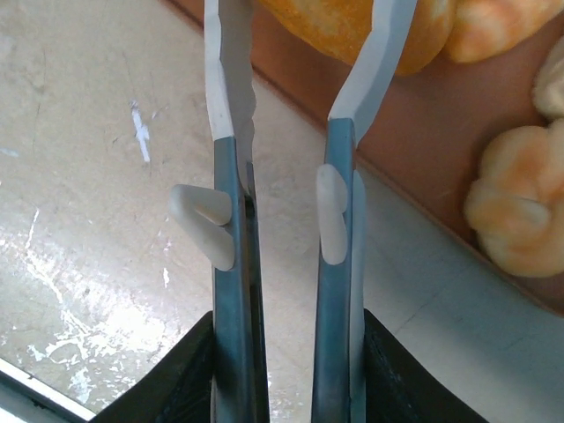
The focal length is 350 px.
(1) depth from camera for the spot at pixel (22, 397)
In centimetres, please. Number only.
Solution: 19.6
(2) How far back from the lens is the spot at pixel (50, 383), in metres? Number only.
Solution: 0.197
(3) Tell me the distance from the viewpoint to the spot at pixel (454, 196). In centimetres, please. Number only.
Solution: 23.1
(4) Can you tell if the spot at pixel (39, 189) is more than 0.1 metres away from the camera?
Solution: Yep
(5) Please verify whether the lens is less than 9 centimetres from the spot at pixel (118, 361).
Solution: Nope
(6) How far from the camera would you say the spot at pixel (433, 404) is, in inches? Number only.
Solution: 2.1
